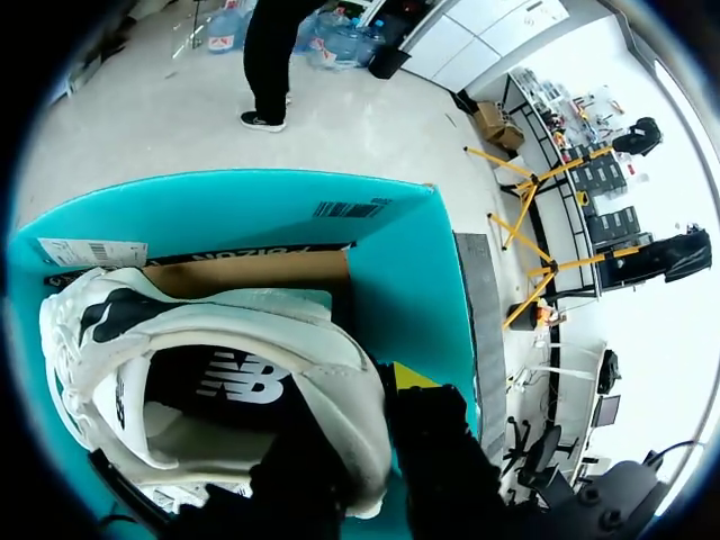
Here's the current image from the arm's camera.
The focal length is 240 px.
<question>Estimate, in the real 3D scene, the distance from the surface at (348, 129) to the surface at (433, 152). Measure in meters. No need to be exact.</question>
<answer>0.7</answer>
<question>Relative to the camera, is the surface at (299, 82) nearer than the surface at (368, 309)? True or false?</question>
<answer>false</answer>
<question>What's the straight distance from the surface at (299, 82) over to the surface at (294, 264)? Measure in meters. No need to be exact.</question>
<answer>1.6</answer>
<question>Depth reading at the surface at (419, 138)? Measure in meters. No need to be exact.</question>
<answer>1.5</answer>
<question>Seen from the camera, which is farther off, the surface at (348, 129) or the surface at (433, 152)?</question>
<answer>surface at (433, 152)</answer>
